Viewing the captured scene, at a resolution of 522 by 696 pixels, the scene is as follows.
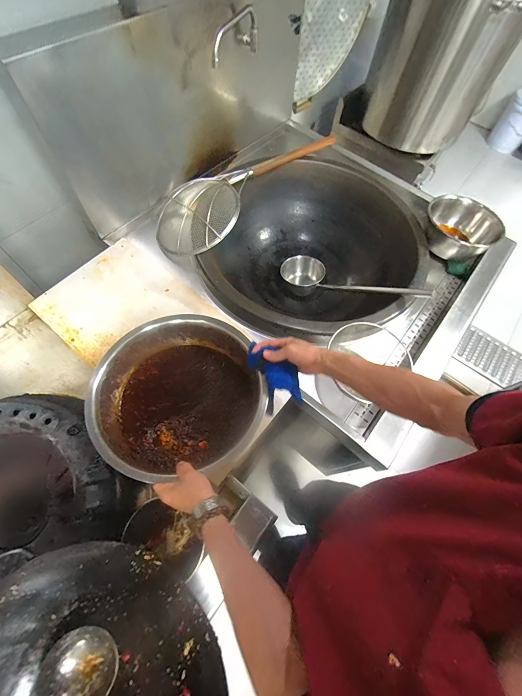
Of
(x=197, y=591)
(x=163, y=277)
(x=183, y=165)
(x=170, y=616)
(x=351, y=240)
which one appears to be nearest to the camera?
(x=170, y=616)

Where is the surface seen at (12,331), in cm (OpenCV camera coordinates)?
(-74.3, -5.0, 89.0)

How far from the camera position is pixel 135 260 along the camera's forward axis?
968mm

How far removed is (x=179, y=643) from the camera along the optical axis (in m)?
0.52

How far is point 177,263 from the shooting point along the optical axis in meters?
1.05

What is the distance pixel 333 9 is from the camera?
1.53 meters

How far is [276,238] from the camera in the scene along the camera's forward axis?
1390 mm

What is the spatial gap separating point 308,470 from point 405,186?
4.606 ft

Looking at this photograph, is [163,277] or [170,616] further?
[163,277]

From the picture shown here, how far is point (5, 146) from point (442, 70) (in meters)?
2.48

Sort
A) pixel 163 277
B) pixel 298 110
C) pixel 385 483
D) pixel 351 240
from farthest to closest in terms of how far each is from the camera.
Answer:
pixel 298 110 → pixel 351 240 → pixel 163 277 → pixel 385 483

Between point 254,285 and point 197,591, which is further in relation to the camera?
point 254,285

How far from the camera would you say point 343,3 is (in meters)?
1.55

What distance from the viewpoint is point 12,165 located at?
103.3 centimetres

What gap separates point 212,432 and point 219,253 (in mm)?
776

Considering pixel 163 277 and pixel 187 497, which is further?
pixel 163 277

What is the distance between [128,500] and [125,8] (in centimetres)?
119.8

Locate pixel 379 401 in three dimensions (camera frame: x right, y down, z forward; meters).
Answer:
(0.218, 0.099, 0.548)

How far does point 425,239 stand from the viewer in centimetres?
117.7

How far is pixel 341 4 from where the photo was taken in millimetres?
1546

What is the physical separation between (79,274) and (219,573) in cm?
90.3

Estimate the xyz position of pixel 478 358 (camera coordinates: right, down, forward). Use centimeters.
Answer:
(146.7, 7.1, 201.3)

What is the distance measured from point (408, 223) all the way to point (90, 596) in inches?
57.89
